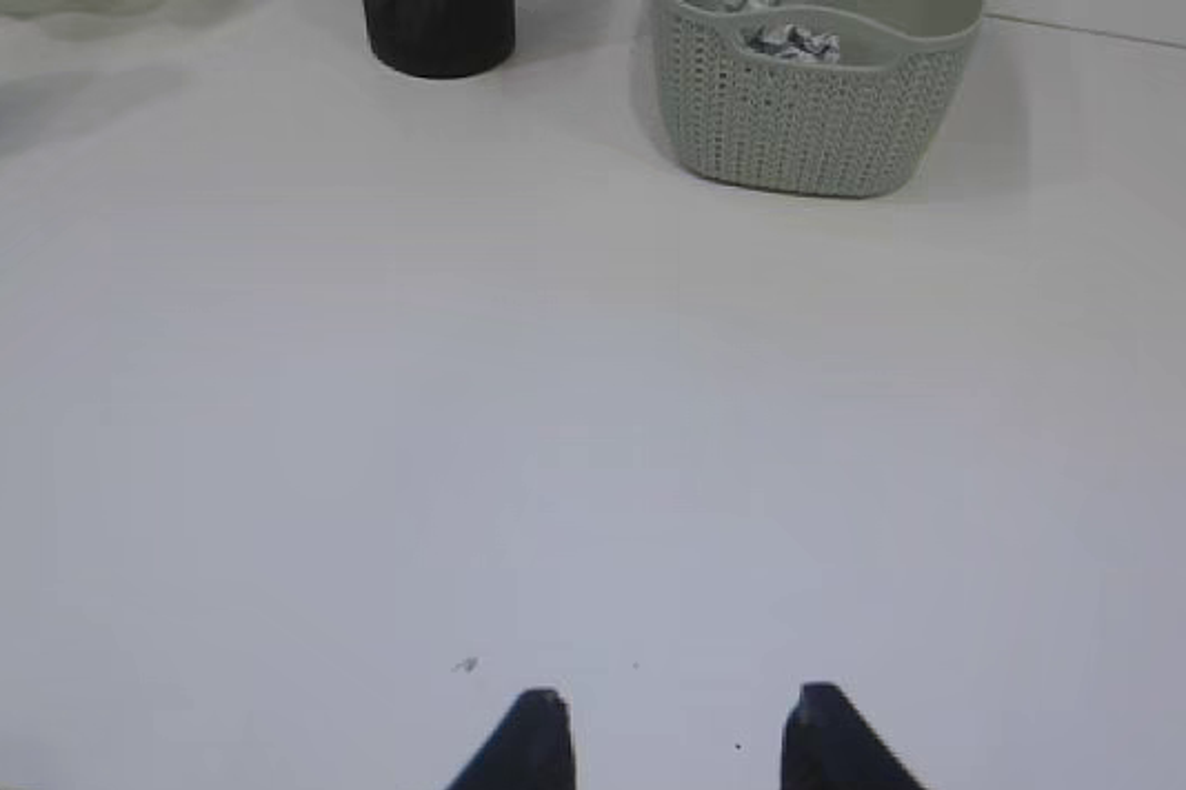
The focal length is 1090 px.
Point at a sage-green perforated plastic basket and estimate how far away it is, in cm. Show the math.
Pixel: (756, 120)
Opposite edges: (660, 98), (949, 98)
Size in the image = 949 - 660 = 289 px
Physical size ≈ 13.3 cm
Depth = focal length × physical size / size in the image = 1090 × 13.3 / 289 = 50.2 cm
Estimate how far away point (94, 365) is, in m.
0.442
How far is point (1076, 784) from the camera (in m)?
0.356
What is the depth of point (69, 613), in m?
0.373
